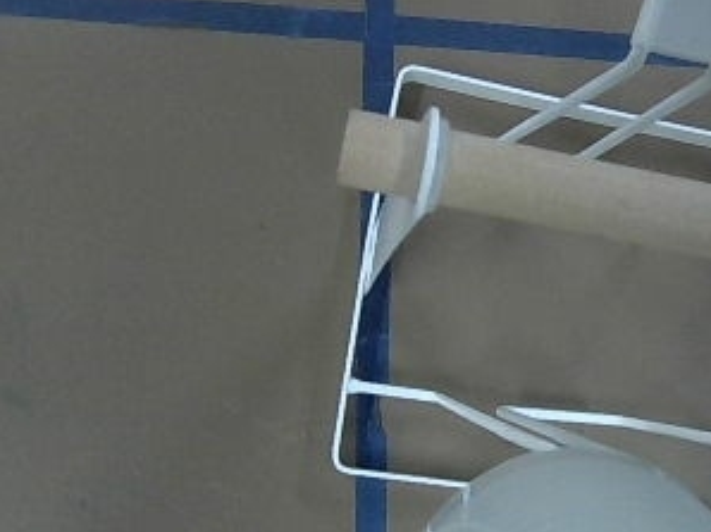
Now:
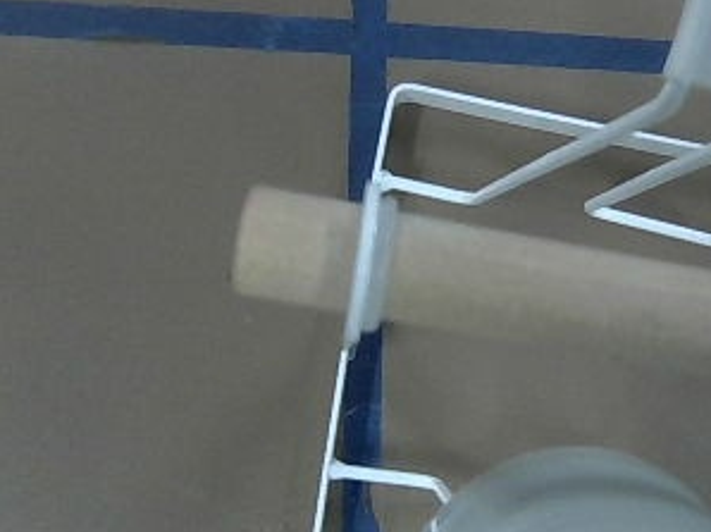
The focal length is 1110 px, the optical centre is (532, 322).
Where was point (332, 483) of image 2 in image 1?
[350, 396]
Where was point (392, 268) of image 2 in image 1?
[448, 165]
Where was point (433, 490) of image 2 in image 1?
[436, 402]
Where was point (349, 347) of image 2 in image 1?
[365, 282]
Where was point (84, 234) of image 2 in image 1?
[140, 188]
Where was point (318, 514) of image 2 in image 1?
[339, 421]
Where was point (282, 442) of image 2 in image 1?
[306, 364]
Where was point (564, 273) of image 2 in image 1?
[565, 171]
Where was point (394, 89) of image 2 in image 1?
[402, 71]
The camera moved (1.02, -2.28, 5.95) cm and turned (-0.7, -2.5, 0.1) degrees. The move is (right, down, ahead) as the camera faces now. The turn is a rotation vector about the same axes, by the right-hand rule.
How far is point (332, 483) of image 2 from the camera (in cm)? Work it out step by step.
Match in image 1: (350, 396)
Lens distortion: small
Without the rotation = (350, 396) rotated by (0.7, 2.5, -0.1) degrees = (400, 382)
Shift in y = 382 − 483 = -101 px
Pixels from centre = 382 − 322 = 60 px
Depth = (focal length × move down − pixels from centre × move ahead) ÷ shift = (1110 × (-2.28) − 60 × 5.95) ÷ (-101) = (-2530.8 − 357) ÷ (-101) = -2887.8 ÷ (-101) = 28.6 cm
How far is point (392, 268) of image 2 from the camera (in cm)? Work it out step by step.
Match in image 1: (448, 165)
Lens distortion: small
Without the rotation = (448, 165) rotated by (0.7, 2.5, -0.1) degrees = (496, 152)
Shift in y = 152 − 268 = -116 px
Pixels from centre = 152 − 322 = -170 px
Depth = (focal length × move down − pixels from centre × move ahead) ÷ shift = (1110 × (-2.28) − (-170) × 5.95) ÷ (-116) = (-2530.8 − (-1011.5)) ÷ (-116) = -1519.3 ÷ (-116) = 13.1 cm
